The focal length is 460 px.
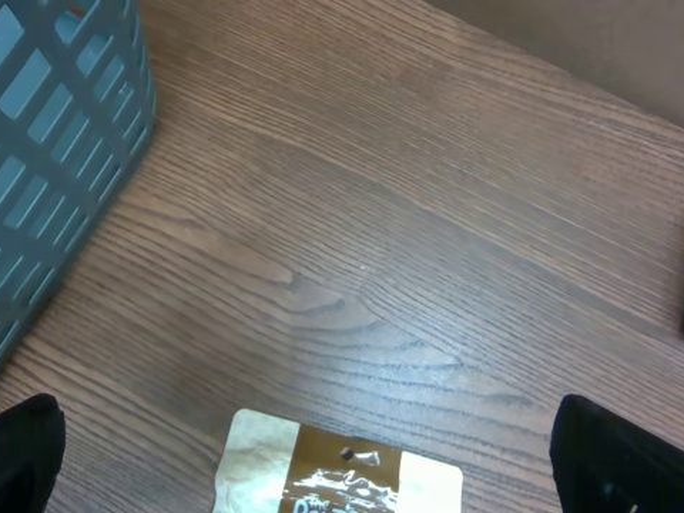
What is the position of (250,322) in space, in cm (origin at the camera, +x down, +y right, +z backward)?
(4.6, -6.4, -31.6)

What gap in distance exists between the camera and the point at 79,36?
19.1 centimetres

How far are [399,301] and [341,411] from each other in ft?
0.28

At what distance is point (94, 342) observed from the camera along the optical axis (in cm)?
29.8

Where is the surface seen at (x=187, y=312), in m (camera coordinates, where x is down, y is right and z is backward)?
(0.039, -0.107, -0.311)

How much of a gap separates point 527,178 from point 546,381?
151 millimetres

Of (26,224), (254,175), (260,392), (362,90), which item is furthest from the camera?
(362,90)

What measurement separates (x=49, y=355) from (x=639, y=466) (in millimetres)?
326

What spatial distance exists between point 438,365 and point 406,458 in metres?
0.07

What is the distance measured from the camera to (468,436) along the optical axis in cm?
32.1

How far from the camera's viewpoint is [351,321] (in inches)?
12.85

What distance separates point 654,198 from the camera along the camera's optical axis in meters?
0.38

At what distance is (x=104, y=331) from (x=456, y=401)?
0.24m

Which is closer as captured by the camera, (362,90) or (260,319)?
(260,319)

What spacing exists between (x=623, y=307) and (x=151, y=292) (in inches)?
13.44

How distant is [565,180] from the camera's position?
1.225 feet

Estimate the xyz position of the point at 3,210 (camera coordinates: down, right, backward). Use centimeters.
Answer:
(-2.0, -14.8, -18.9)

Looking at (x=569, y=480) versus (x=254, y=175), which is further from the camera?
(x=254, y=175)

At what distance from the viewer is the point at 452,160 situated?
36.4 cm

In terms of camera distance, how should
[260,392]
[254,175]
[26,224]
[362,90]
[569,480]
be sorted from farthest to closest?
[362,90], [254,175], [260,392], [26,224], [569,480]

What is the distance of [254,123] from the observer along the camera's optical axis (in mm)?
348

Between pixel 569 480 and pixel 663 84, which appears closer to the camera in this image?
pixel 569 480

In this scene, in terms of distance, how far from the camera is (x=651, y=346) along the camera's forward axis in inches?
13.94
